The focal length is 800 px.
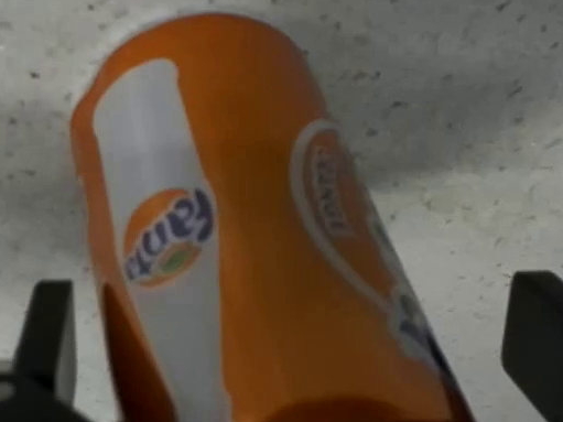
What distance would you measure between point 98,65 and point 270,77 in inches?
1.57

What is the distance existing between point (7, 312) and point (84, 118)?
0.09 meters

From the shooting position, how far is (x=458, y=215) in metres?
0.26

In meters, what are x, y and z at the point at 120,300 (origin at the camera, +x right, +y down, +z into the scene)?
(-0.030, 0.017, 0.146)

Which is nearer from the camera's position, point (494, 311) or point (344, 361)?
point (344, 361)

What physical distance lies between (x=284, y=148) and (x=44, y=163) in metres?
0.07

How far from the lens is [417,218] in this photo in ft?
0.83

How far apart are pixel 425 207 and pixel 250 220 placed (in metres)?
0.12

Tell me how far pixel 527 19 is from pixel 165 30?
87 millimetres

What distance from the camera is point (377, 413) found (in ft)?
0.40

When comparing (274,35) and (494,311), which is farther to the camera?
(494,311)

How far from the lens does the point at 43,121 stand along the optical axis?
0.597 feet

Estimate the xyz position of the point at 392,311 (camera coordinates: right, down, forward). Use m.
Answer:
(0.018, 0.017, 0.138)

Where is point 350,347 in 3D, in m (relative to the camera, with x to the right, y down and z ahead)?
(0.010, 0.021, 0.128)

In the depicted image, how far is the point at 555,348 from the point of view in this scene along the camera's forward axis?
0.15 metres

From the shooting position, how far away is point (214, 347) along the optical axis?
12.9 centimetres

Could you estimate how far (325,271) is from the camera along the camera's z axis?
13.6 centimetres

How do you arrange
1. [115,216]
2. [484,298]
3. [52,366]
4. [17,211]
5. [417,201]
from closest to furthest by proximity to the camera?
1. [52,366]
2. [115,216]
3. [17,211]
4. [417,201]
5. [484,298]

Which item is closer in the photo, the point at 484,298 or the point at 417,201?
the point at 417,201

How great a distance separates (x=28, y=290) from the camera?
0.755ft

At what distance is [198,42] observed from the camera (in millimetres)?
164

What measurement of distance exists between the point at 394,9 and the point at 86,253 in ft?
0.35

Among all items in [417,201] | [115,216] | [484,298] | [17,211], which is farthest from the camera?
[484,298]
